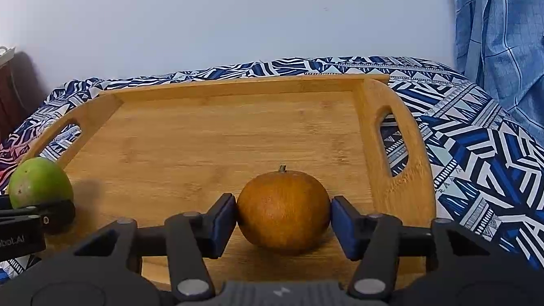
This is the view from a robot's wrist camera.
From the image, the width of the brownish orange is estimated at 44 mm.
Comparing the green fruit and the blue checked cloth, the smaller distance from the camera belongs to the green fruit.
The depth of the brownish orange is 125 mm.
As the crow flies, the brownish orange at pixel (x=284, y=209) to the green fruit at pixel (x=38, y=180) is 184 mm.
